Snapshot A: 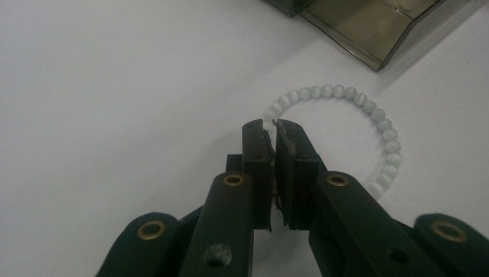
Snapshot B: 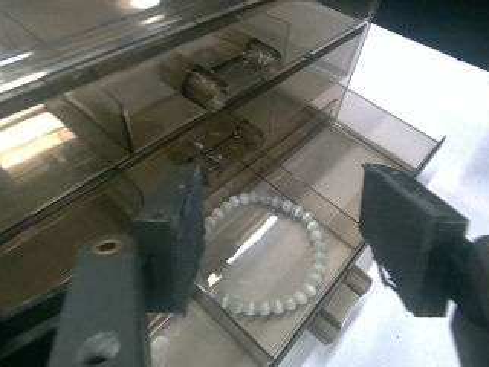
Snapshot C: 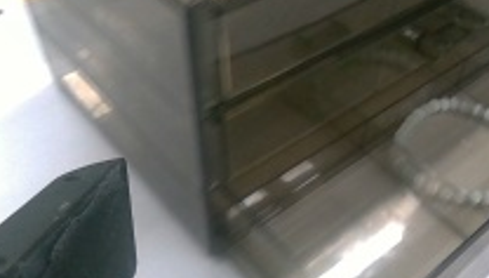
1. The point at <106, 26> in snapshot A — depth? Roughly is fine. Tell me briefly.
It's about 16 centimeters away.
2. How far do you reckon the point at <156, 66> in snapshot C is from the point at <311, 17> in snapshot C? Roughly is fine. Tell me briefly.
That's roughly 5 centimeters.
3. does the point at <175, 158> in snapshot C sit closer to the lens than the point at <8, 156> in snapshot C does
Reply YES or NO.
YES
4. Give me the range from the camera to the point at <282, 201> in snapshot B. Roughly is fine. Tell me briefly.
The depth is 18 centimeters.
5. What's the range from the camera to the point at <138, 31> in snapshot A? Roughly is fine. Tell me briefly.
About 16 centimeters from the camera.
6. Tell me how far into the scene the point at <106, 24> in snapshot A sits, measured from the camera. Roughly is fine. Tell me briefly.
Estimated at 16 centimeters.
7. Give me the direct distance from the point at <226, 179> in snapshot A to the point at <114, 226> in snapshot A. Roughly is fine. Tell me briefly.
About 6 centimeters, straight-line.
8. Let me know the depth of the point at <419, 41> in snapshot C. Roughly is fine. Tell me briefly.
Approximately 19 centimeters.
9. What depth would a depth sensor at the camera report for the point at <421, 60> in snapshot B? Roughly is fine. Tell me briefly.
Around 30 centimeters.
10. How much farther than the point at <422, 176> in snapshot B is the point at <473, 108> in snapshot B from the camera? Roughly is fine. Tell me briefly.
The point at <473, 108> in snapshot B sits 6 centimeters further back.
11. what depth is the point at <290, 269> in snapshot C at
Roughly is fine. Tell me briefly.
Estimated at 16 centimeters.
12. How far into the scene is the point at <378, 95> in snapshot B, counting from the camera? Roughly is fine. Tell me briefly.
26 centimeters or so.
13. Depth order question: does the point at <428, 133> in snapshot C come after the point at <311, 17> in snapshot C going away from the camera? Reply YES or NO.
YES
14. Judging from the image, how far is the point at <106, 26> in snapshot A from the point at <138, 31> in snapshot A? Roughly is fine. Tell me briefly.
About 2 centimeters apart.
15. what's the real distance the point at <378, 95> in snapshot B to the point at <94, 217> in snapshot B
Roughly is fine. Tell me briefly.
Just about 24 centimeters.
